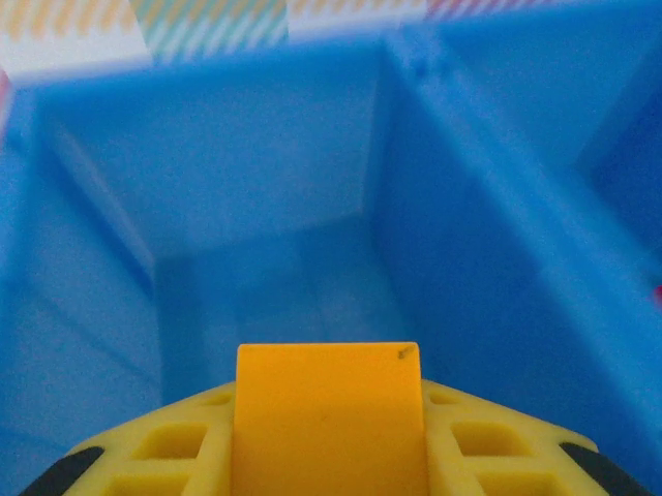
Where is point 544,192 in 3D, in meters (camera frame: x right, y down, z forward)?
(0.063, -0.016, 0.116)

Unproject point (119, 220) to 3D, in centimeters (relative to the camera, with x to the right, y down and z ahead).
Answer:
(-9.9, -1.4, 19.4)

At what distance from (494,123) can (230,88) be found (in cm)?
10.0

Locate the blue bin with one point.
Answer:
[259, 206]

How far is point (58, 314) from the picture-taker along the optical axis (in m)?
0.131

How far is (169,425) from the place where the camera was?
6.9 cm

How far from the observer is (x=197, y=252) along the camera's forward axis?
23.0 cm

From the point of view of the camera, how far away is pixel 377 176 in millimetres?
204

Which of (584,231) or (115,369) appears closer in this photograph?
(584,231)

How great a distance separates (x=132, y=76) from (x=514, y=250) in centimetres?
14.4

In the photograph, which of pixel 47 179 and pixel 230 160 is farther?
pixel 230 160

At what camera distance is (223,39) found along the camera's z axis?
0.252 meters

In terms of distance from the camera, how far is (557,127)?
0.229 m

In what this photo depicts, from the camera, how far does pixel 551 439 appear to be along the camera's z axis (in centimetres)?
6.3

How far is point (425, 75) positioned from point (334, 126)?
52 millimetres

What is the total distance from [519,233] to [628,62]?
6.54 inches

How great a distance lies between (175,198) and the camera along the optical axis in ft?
0.643

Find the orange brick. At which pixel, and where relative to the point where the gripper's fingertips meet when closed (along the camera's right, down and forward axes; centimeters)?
(329,413), offset (0.0, -0.9, -2.8)

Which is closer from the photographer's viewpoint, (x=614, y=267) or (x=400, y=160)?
(x=614, y=267)
